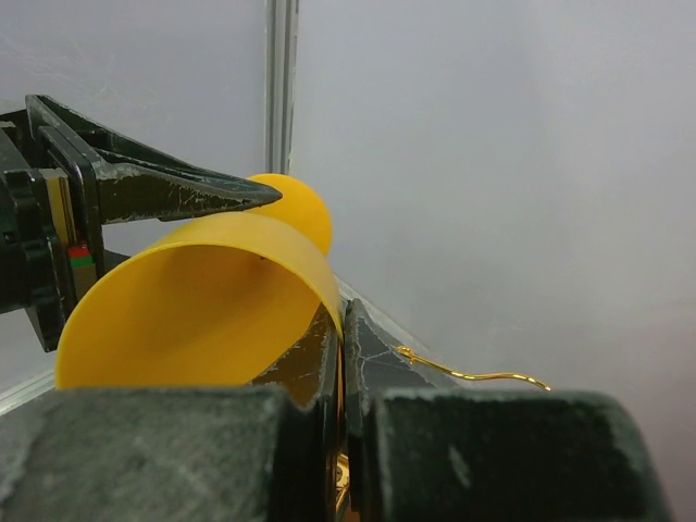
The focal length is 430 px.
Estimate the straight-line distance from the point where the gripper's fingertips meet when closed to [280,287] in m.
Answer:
0.05

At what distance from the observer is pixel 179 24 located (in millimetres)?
519

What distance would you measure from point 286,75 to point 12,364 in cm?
55.7

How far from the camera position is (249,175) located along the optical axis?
72.7cm

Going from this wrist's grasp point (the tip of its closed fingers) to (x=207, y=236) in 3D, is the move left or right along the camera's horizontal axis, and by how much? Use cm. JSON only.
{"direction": "left", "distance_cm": 3.7}

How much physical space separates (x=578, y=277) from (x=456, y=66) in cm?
26.4

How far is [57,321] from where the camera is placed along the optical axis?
6.33 inches

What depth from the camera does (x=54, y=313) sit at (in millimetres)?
159

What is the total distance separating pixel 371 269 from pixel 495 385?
0.25 meters

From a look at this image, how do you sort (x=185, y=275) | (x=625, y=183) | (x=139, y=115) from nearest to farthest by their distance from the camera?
1. (x=185, y=275)
2. (x=625, y=183)
3. (x=139, y=115)

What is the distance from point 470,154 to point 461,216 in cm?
7.8

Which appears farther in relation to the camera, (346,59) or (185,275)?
(346,59)

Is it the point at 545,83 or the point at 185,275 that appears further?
the point at 545,83

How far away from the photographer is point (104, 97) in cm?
49.8

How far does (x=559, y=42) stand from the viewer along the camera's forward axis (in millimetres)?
385

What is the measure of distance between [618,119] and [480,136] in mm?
136

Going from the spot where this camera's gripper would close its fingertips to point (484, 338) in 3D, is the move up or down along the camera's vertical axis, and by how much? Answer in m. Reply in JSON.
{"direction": "down", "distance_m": 0.086}

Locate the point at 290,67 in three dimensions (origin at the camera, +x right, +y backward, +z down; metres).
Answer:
(-0.086, -0.640, -0.294)

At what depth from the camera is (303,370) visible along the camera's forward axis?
0.279ft

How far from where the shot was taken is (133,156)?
191 mm

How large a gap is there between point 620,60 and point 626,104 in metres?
0.04

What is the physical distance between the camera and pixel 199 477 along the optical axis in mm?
31

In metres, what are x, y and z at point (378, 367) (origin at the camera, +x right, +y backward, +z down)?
(0.006, -0.086, 0.021)

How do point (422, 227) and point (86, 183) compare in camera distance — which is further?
point (422, 227)

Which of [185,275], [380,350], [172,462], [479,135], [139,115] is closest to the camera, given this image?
[172,462]

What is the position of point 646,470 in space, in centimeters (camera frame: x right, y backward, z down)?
(2.2, -3.1, 1.5)

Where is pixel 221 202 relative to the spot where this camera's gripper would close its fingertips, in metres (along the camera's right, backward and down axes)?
(-0.050, -0.025, -0.041)
